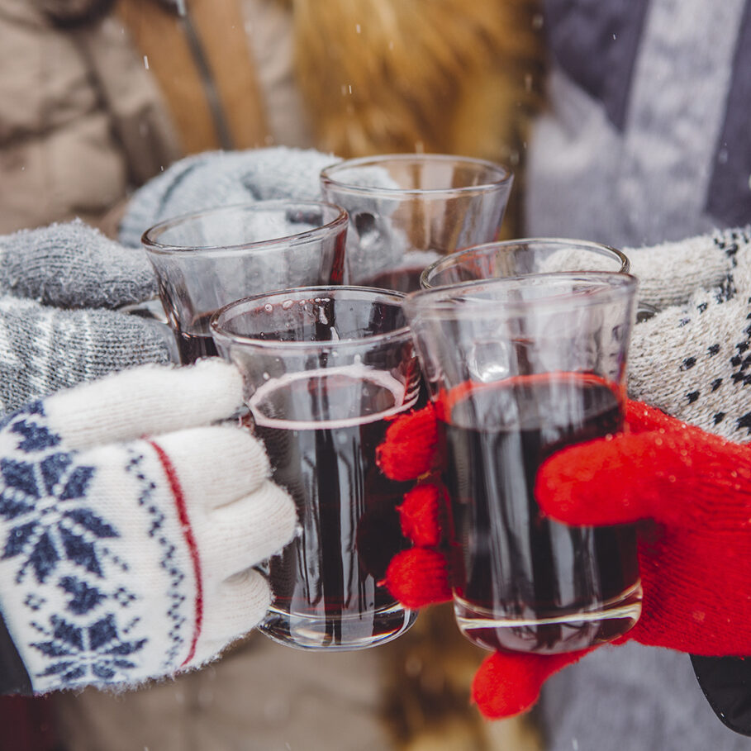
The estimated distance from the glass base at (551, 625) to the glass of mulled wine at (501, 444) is 6 centimeters.
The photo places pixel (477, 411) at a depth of 35 centimeters.
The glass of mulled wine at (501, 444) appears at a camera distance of 35 centimeters.
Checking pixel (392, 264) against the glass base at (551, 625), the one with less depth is the glass base at (551, 625).
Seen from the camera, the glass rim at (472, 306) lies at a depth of 34 centimeters.
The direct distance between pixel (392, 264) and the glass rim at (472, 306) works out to 15 centimeters.
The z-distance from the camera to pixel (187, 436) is 38 centimeters.
